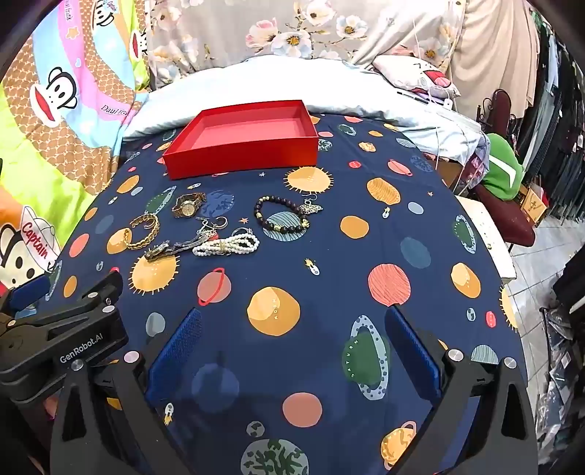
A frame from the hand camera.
Between point (423, 408) and point (204, 133), the one closer to the camera is point (423, 408).
In camera coordinates, point (399, 154) has a depth of 38 centimeters.
In this photo, of point (374, 186) and point (481, 312), the more distant one is point (374, 186).
The scene depth at point (245, 78) is 75 centimeters.
